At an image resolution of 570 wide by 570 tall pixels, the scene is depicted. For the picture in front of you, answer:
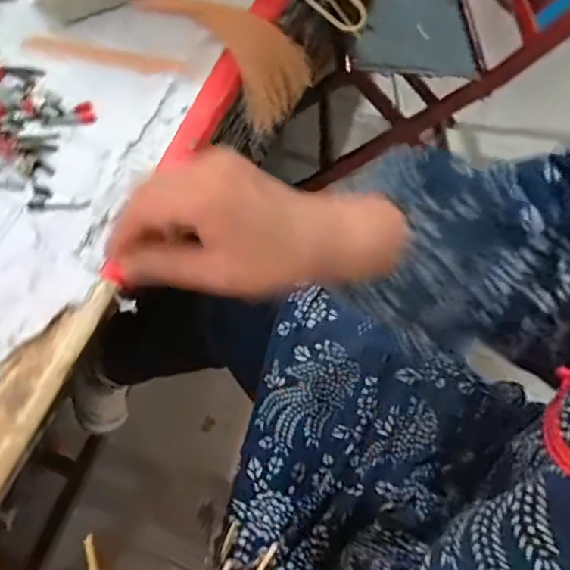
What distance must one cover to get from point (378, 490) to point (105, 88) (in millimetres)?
430

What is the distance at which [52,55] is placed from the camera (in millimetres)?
516

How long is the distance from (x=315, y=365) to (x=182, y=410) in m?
0.60

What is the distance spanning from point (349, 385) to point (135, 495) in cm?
72.6

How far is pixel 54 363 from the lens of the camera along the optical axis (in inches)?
13.81

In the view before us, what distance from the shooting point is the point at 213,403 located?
1057 mm

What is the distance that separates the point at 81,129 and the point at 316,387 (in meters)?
0.31

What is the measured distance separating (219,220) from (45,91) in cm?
31.4

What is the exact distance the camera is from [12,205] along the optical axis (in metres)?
0.41

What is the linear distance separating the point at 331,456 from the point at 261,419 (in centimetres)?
7.2

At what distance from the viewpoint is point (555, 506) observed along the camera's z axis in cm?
25.3

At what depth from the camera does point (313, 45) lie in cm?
123.5

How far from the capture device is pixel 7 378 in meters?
0.34

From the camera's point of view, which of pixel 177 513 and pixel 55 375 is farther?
pixel 177 513

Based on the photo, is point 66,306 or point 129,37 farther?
point 129,37

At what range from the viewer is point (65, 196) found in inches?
16.47

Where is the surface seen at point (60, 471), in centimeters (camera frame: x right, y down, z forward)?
(-38.7, 32.1, 90.5)

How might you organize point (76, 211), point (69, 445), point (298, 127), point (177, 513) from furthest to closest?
1. point (298, 127)
2. point (177, 513)
3. point (69, 445)
4. point (76, 211)

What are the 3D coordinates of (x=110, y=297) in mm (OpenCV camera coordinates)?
(-125, 9, 381)

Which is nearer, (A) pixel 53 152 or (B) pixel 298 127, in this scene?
(A) pixel 53 152

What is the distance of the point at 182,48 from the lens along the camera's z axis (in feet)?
1.75

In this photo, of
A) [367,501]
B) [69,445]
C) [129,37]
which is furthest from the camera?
[69,445]

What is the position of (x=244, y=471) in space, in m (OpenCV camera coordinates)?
(-0.041, 0.182, 0.535)
